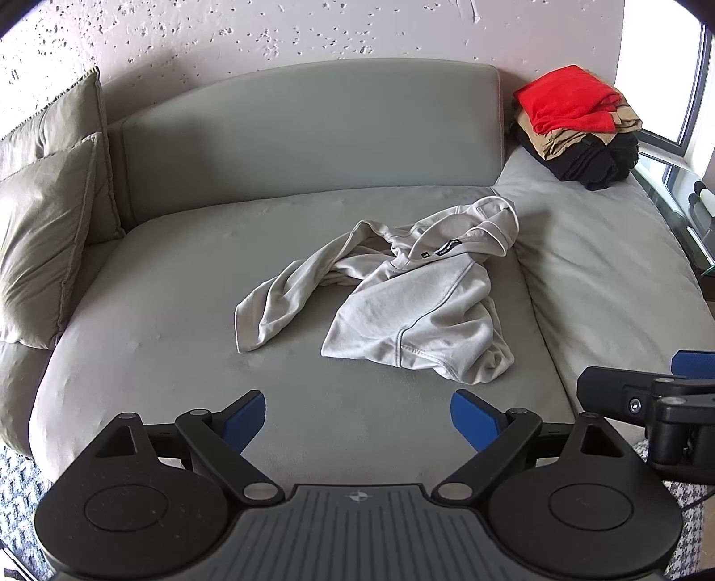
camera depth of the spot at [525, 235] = 477 millimetres
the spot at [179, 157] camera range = 602 millimetres
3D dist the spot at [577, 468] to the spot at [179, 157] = 808 millimetres
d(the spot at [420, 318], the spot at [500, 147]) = 452 millimetres
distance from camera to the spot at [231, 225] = 567 millimetres
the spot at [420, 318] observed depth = 345 millimetres
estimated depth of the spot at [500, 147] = 559 millimetres
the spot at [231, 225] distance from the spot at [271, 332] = 288 millimetres
